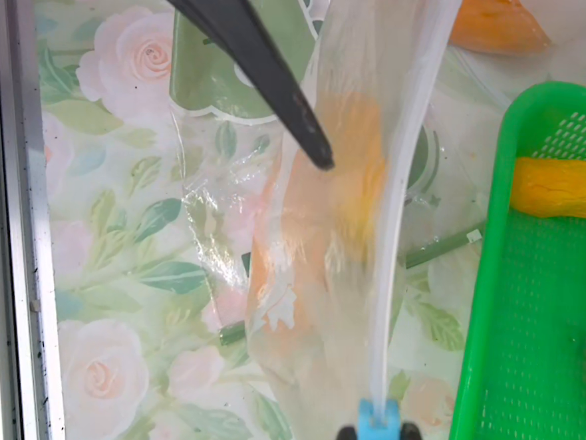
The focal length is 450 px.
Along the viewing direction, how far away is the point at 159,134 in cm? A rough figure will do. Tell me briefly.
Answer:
That's 43 cm.
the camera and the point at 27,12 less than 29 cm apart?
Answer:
no
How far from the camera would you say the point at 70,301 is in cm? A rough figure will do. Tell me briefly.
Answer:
Looks like 40 cm.
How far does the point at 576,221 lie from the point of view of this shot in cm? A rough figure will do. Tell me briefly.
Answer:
About 41 cm from the camera.
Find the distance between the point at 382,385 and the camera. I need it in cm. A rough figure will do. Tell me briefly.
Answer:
9 cm or so.
